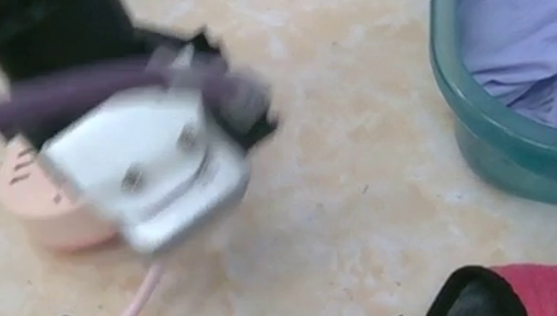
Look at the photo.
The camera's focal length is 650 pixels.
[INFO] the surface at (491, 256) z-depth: 0.37 metres
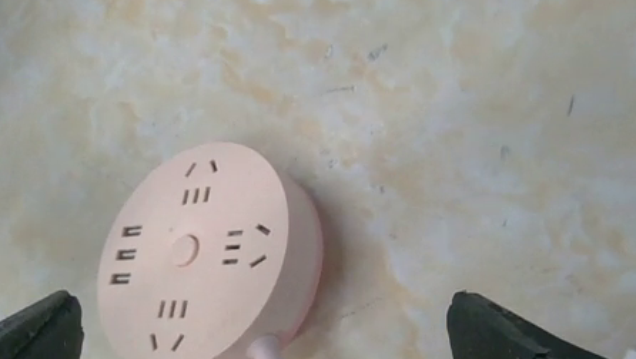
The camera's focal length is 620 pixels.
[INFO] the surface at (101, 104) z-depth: 0.36 metres
